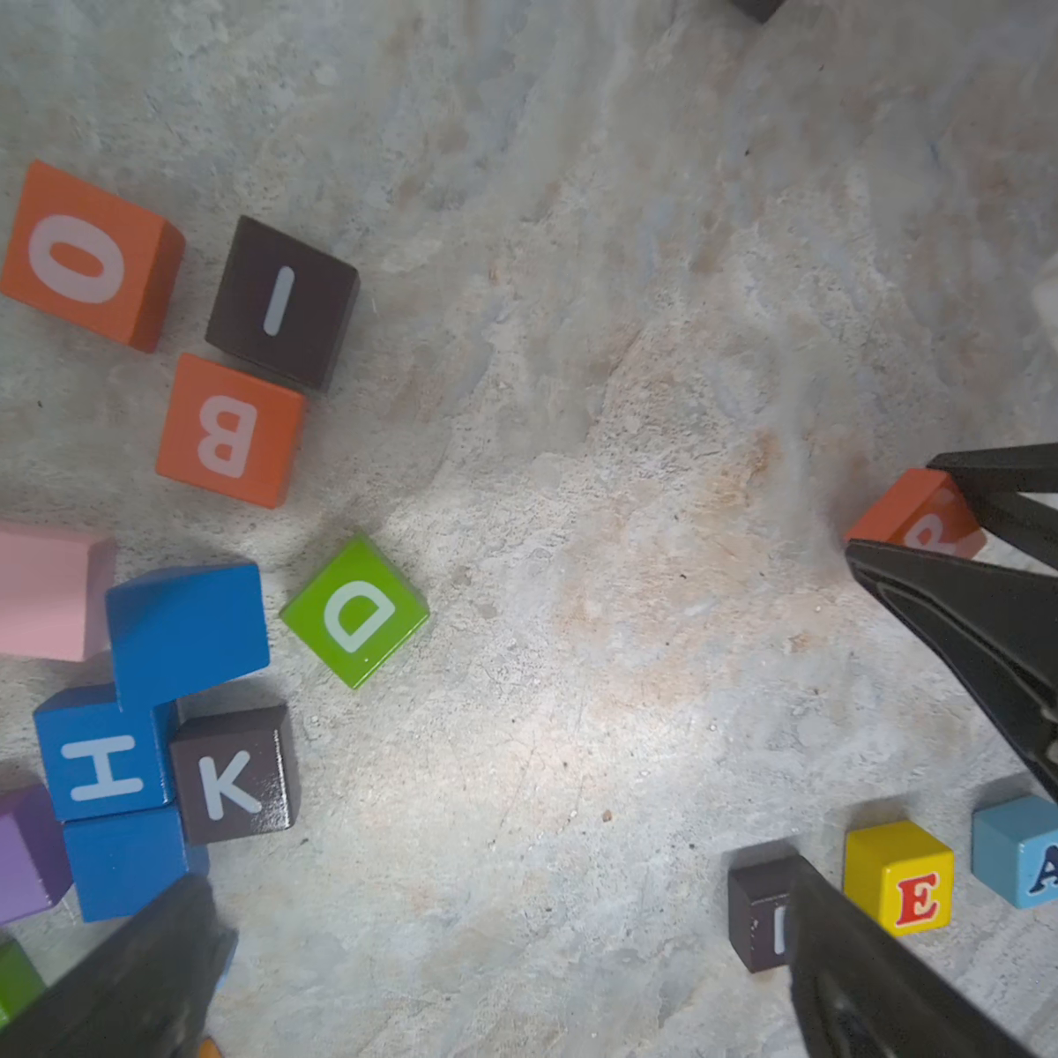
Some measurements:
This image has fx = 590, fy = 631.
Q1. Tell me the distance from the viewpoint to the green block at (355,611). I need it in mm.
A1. Close to 159mm.

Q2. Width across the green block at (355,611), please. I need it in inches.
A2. Probably around 1.2in.

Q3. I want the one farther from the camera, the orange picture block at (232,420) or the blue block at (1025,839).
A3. It would be the blue block.

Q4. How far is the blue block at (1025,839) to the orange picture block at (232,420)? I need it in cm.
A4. About 29.5cm apart.

